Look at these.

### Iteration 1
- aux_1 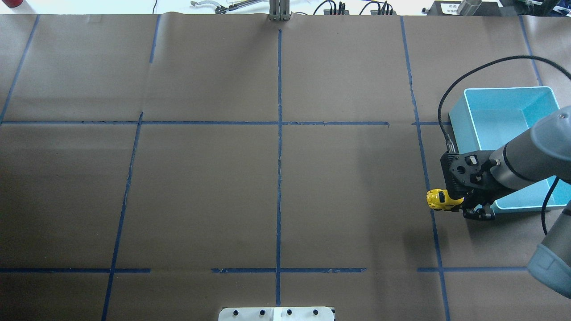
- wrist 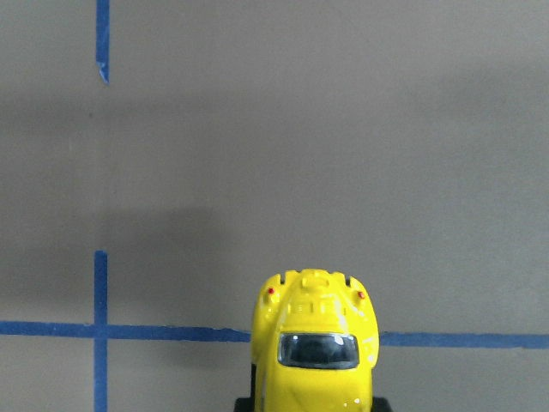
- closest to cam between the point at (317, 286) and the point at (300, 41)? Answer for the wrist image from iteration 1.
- I'd say the point at (317, 286).

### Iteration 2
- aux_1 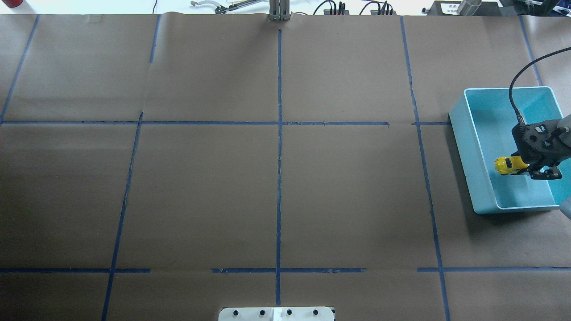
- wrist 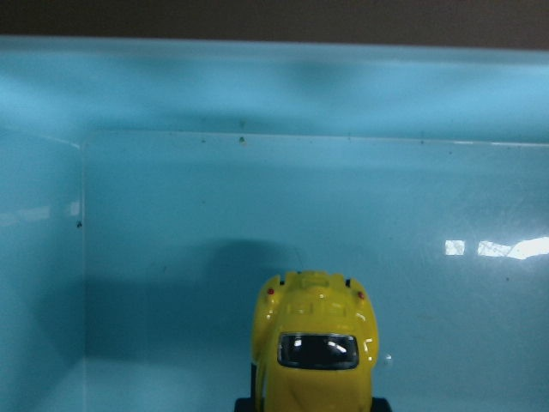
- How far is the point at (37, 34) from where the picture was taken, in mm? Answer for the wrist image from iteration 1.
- Estimated at 293 millimetres.
